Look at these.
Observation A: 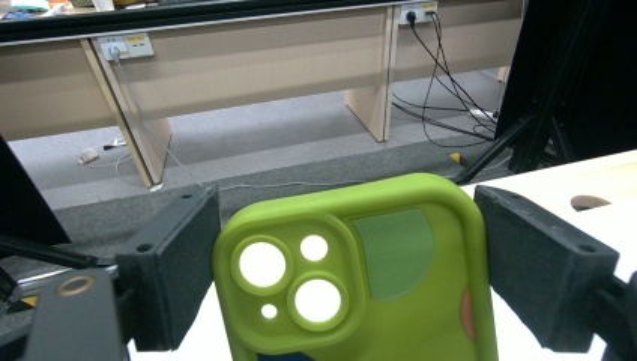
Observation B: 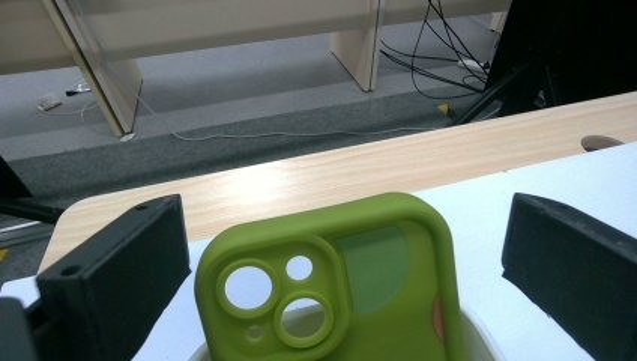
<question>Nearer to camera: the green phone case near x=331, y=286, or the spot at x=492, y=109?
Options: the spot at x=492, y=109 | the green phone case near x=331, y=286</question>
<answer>the green phone case near x=331, y=286</answer>
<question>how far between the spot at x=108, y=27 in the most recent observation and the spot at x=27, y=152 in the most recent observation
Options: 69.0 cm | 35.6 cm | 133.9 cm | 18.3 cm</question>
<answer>69.0 cm</answer>
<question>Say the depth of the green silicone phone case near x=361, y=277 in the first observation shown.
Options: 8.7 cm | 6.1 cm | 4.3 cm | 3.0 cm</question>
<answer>8.7 cm</answer>
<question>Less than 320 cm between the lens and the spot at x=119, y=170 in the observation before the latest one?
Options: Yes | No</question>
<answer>Yes</answer>
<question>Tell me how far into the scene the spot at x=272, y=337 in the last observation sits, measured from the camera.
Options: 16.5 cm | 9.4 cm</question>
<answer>9.4 cm</answer>
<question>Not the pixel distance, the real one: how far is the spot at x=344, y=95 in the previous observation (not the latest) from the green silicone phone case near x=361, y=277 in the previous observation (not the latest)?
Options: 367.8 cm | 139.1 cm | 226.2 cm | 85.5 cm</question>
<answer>226.2 cm</answer>
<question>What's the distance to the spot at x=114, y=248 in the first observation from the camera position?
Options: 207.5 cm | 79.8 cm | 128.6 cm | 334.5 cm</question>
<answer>128.6 cm</answer>
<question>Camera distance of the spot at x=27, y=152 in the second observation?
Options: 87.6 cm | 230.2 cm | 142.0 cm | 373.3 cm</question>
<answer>142.0 cm</answer>
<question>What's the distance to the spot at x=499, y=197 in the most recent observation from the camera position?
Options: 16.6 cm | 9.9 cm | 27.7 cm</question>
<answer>27.7 cm</answer>
